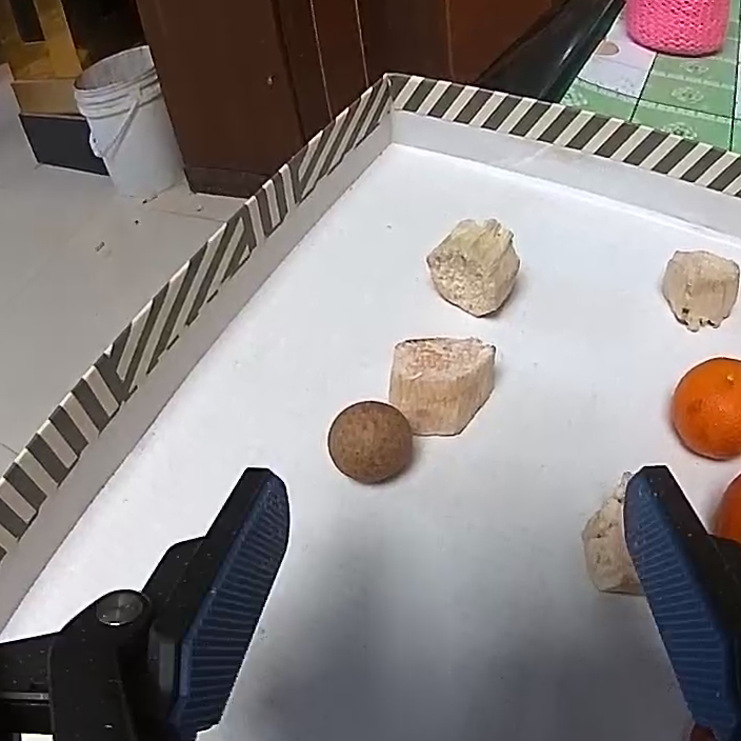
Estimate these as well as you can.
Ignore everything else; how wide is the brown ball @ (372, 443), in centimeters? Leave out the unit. 2.3
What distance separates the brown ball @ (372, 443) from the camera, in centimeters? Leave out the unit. 16.8
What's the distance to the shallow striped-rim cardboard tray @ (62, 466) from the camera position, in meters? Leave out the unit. 0.148
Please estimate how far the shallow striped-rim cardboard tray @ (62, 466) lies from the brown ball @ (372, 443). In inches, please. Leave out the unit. 3.4
